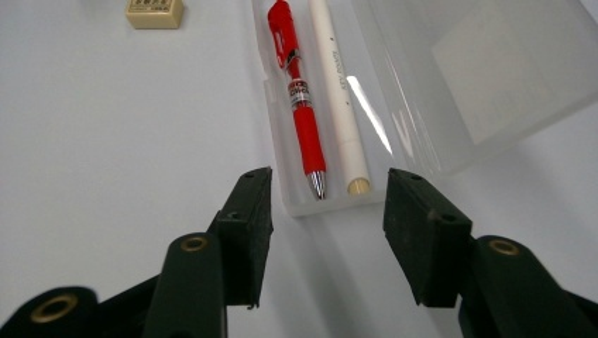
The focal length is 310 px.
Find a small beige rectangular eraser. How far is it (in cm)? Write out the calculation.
Location: (153, 14)
Edges: (126, 14), (181, 14)
Span in the image = 181 − 126 = 55 px
Actual span ≈ 3.5 cm
Distance = focal length × actual span / span in the image = 310 × 3.5 / 55 = 19.7 cm
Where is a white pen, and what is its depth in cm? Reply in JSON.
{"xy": [354, 165], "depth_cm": 15.2}
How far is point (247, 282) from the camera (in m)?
0.07
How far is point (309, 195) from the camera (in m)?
0.16
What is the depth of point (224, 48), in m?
0.20
